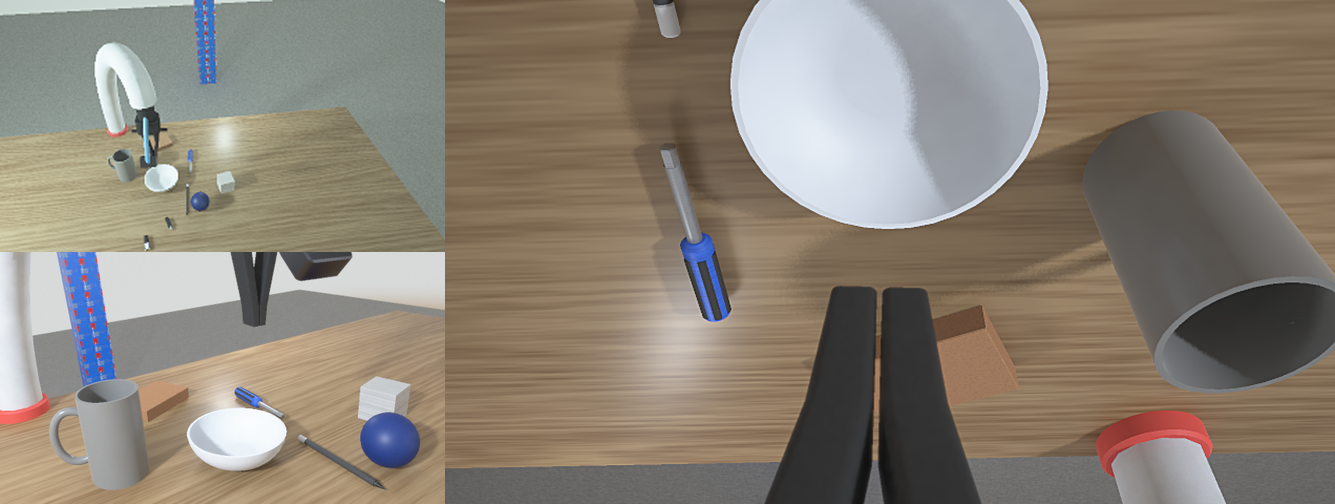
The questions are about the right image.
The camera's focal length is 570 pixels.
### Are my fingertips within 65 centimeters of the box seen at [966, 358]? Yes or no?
Yes

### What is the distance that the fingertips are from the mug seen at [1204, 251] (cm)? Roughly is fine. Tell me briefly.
Roughly 17 centimeters.

